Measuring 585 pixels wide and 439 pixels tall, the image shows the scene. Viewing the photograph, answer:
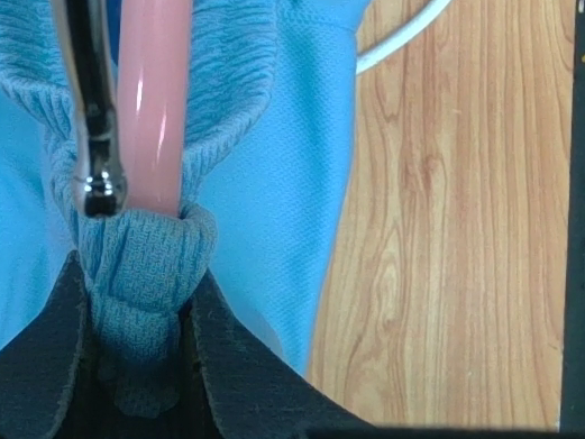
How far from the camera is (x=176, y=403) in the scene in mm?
114

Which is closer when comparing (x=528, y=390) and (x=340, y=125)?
(x=340, y=125)

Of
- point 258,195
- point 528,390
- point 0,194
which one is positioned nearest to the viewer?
point 258,195

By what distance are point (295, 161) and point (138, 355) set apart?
0.20m

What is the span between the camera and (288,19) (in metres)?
0.29

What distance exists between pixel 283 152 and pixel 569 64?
0.420ft

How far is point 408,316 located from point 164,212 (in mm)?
244

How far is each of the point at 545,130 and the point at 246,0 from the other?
0.24m

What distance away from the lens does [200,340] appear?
10.0 cm

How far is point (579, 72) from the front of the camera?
1.100 ft

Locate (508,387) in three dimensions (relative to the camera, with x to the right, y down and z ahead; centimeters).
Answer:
(9.3, 7.4, 35.1)

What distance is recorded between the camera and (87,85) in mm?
90

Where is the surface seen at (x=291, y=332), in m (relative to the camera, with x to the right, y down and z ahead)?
(-0.002, 0.046, 0.305)

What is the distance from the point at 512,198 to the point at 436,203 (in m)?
0.03

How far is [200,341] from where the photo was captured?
0.10 m

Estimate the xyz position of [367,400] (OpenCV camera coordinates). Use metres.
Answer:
(0.032, 0.082, 0.349)

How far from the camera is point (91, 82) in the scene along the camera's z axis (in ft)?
0.30

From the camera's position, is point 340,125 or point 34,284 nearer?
point 340,125

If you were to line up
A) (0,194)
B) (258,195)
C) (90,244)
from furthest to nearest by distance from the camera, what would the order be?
1. (0,194)
2. (258,195)
3. (90,244)

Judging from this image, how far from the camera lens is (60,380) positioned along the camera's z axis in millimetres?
83

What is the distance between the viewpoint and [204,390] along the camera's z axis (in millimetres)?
83

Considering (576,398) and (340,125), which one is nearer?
(340,125)

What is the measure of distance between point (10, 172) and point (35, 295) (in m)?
0.06
